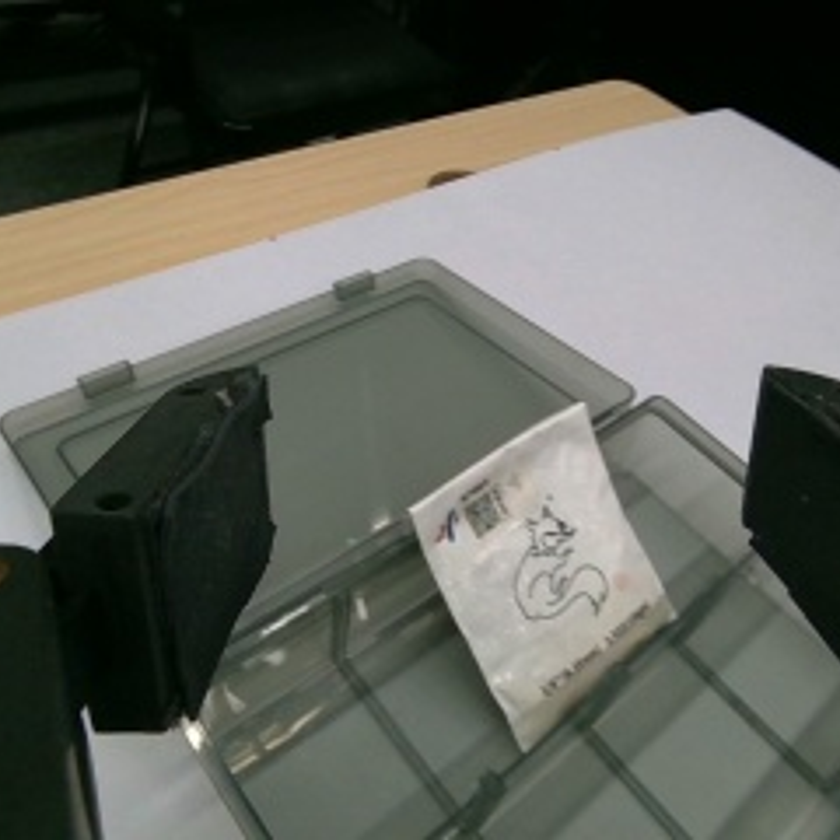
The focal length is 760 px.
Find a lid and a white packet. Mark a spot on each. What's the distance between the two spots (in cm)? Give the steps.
Lid: pixel (421, 376), depth ≈ 32.3 cm
White packet: pixel (544, 568), depth ≈ 24.0 cm
Difference across the image ≈ 7.8 cm
Depth difference = 32.3 − 24.0 = 8.3 cm
Total distance = √(difference across the image² + depth difference²) = √(7.8² + 8.3²) = 11.4 cm
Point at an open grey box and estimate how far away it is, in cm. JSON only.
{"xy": [386, 698], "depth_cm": 23.3}
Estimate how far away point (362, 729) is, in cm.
22.5
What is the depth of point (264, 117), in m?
0.890
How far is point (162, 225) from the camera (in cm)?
39.5
